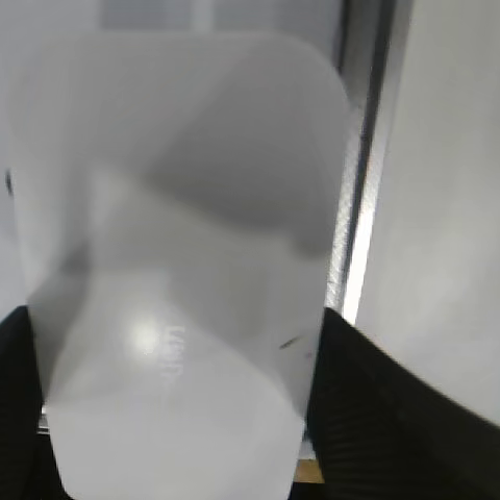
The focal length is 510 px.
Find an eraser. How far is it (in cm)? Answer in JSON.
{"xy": [175, 261], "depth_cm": 9.6}
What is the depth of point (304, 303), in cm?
10.0
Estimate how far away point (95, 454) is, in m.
0.125
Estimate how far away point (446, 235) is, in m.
0.187
